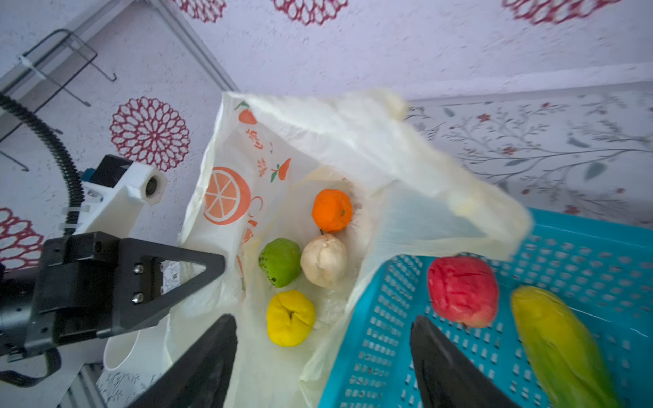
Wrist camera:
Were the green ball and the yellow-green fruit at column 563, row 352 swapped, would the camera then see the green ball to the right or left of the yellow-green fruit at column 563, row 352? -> right
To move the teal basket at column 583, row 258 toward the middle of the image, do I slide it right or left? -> left
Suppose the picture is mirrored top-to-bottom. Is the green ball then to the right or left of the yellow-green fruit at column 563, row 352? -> left
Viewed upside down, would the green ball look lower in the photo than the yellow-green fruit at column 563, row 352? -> yes
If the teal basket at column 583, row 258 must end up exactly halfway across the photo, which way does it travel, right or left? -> left
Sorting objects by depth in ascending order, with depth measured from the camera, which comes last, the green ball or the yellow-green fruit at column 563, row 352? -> the green ball
